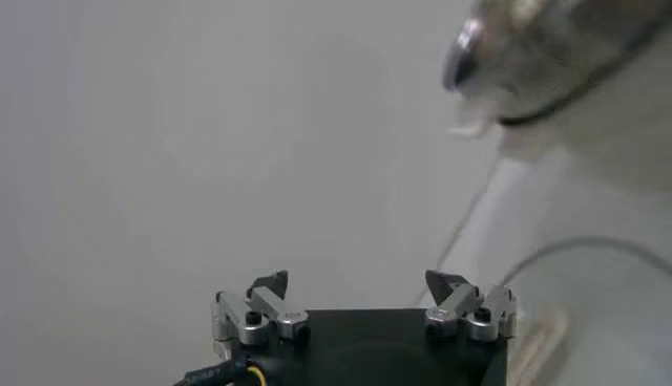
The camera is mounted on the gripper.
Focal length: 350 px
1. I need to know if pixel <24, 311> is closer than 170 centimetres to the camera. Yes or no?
Yes.
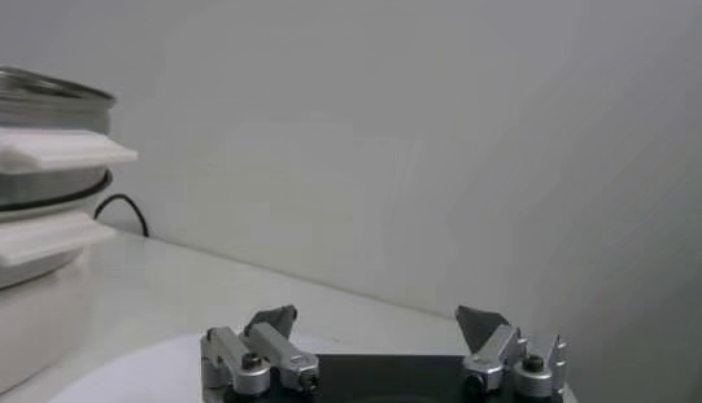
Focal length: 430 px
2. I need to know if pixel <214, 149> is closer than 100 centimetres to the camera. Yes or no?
Yes.
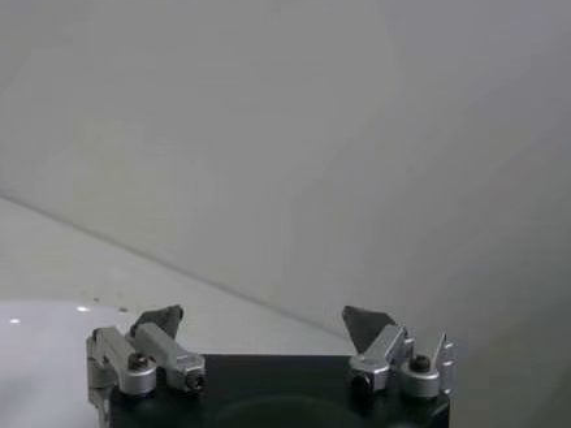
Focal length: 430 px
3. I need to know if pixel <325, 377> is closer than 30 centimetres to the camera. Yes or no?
Yes.
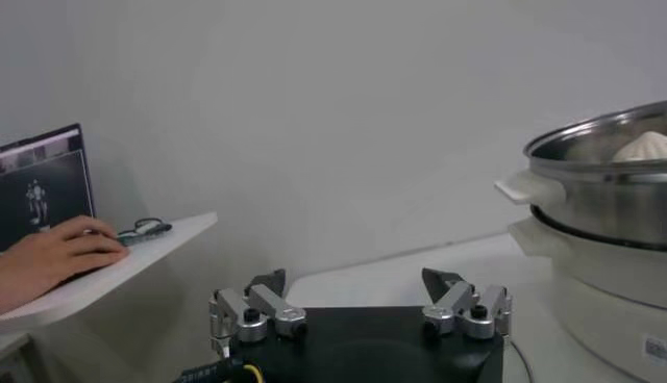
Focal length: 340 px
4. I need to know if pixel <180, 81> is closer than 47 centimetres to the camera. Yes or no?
No.
